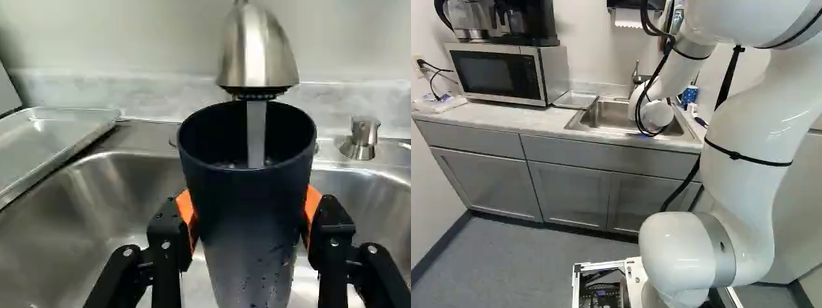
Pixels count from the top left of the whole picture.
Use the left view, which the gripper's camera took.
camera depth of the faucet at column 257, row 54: 12.2 centimeters
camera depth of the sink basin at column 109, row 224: 46.0 centimeters
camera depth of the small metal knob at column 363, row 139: 30.3 centimeters
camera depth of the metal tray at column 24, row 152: 45.5 centimeters
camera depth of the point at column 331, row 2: 32.1 centimeters
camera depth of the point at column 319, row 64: 37.6 centimeters
